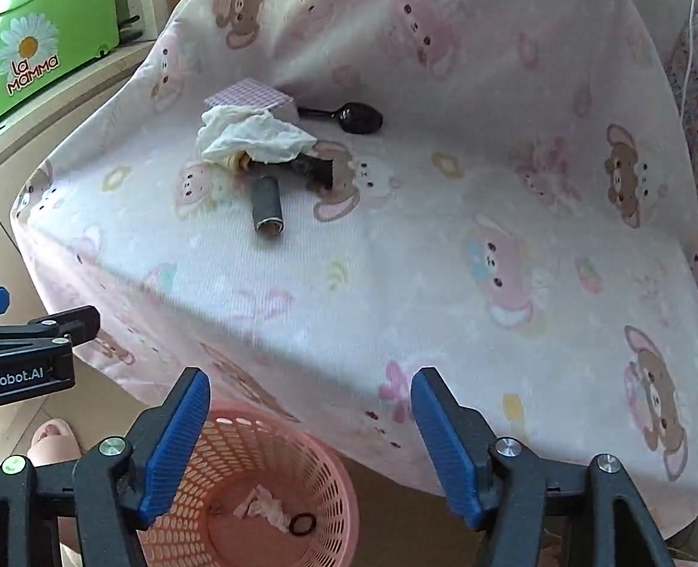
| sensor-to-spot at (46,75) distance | 36 centimeters. |
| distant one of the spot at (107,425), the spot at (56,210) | The spot at (107,425). |
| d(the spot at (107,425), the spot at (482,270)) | 63 centimeters. |
